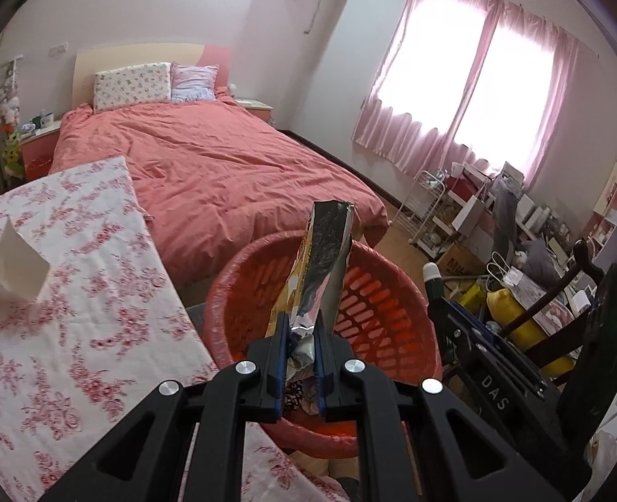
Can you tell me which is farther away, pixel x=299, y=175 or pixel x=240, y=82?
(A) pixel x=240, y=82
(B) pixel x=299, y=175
A
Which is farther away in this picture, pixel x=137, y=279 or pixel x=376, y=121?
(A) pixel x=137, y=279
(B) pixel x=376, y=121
B
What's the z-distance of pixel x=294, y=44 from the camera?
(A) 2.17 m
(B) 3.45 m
A
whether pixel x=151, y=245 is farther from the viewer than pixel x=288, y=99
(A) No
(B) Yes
A
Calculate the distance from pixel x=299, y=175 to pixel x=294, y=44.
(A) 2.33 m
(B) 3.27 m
A
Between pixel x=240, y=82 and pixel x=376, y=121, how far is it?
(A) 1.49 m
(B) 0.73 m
A
